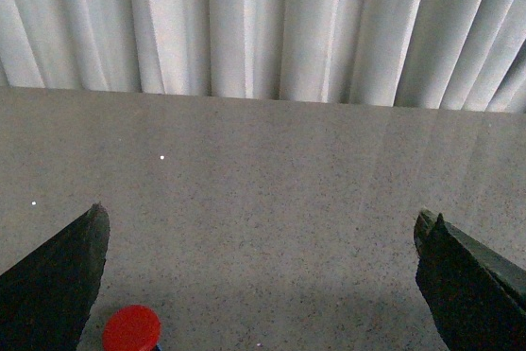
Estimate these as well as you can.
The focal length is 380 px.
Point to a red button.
(131, 334)

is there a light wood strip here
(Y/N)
N.

